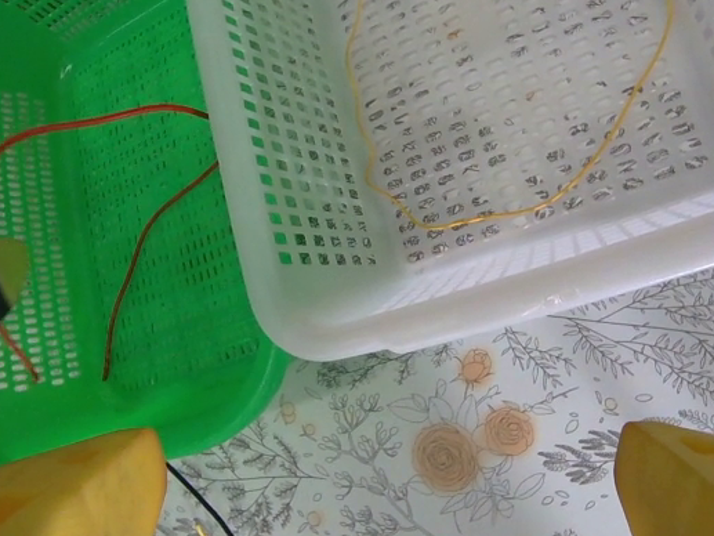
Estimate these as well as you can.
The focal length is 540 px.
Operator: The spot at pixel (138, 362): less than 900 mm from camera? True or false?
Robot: True
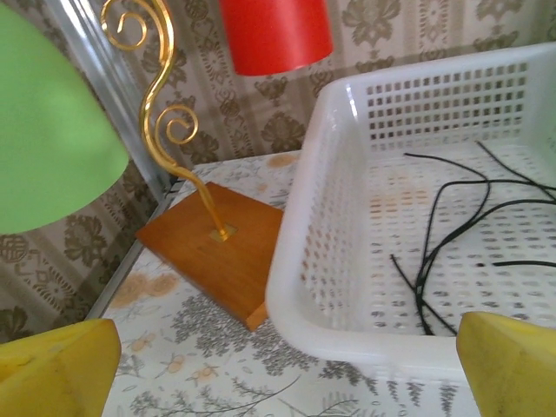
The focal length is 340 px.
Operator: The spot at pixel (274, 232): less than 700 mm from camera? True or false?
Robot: True
